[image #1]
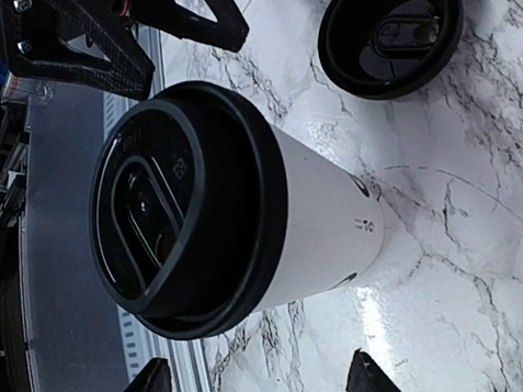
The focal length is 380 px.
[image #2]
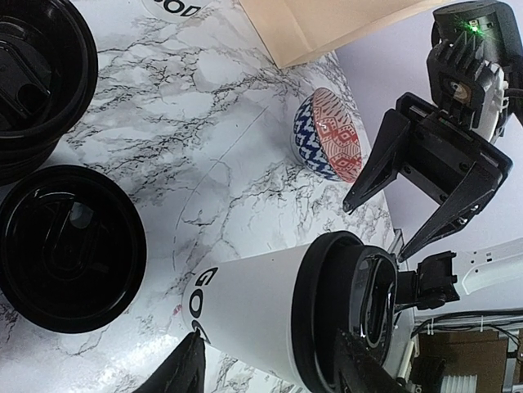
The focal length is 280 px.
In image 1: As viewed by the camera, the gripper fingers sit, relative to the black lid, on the left.
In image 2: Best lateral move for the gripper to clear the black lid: right.
